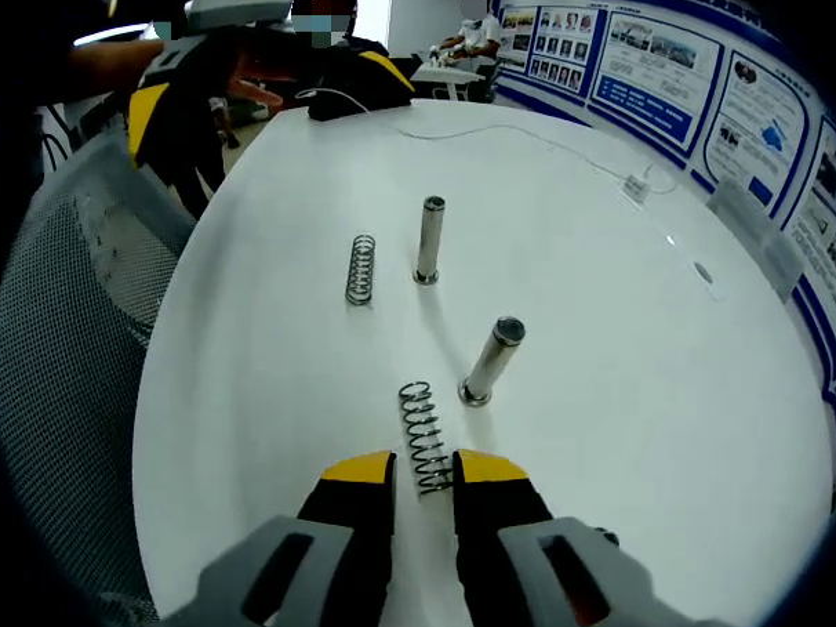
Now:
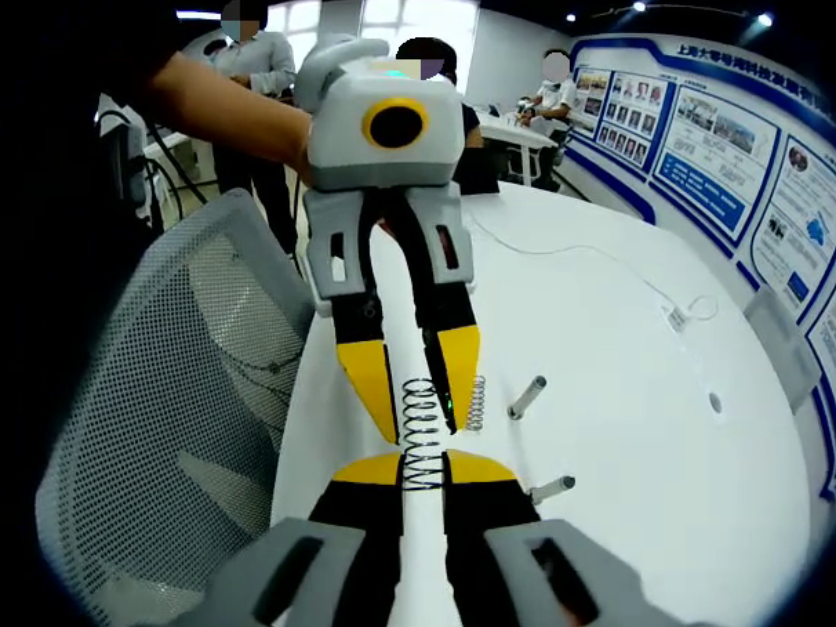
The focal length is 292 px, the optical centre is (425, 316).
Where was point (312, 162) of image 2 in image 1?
moved
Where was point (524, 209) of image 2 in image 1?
[443, 113]
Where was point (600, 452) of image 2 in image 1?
[575, 321]
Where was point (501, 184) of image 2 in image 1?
[416, 100]
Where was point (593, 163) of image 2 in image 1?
[528, 96]
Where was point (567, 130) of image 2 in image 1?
[495, 65]
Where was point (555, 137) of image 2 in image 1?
[482, 72]
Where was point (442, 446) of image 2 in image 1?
[322, 334]
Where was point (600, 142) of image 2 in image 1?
[533, 75]
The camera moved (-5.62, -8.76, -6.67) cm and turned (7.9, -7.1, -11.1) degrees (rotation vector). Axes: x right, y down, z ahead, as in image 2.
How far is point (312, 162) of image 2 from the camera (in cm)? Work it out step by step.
Match in image 1: it moved, so can't triangulate
Depth by eye ≈ 11.7 cm
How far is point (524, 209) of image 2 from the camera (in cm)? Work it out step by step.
Match in image 1: (443, 113)
Lens distortion: too large to triangulate
Depth by eye ≈ 61.5 cm
